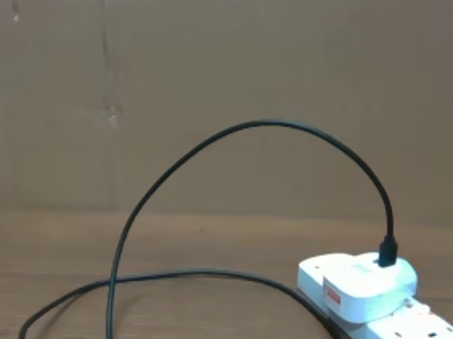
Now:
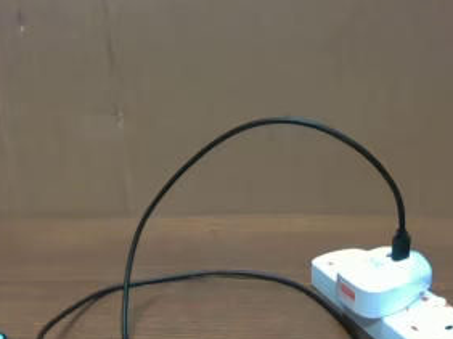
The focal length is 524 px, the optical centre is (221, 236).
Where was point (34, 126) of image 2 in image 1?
[25, 116]
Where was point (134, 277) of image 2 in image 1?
[120, 274]
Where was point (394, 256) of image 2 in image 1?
[381, 262]
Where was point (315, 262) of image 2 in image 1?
[302, 265]
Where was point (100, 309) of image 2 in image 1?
[84, 304]
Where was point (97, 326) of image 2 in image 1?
[81, 322]
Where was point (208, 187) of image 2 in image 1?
[197, 185]
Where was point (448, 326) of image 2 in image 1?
[432, 334]
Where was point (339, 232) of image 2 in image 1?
[327, 236]
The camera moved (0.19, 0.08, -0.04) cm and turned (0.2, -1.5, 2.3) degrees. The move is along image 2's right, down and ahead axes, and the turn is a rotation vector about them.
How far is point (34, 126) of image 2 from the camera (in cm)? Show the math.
In image 1: (25, 116)
Lens distortion: small
Corrected for the turn = (25, 116) rotated by (-0.2, 1.5, -2.3) degrees = (36, 127)
Shift in x = 36 - 34 = 2 px, too small to triangulate
Estimated depth: about 61.7 cm
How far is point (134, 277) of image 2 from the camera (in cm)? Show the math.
In image 1: (120, 274)
Lens distortion: small
Corrected for the turn = (120, 274) rotated by (-0.2, 1.5, -2.3) degrees = (136, 279)
Shift in x = 136 - 134 = 2 px, too small to triangulate
Estimated depth: about 51.1 cm
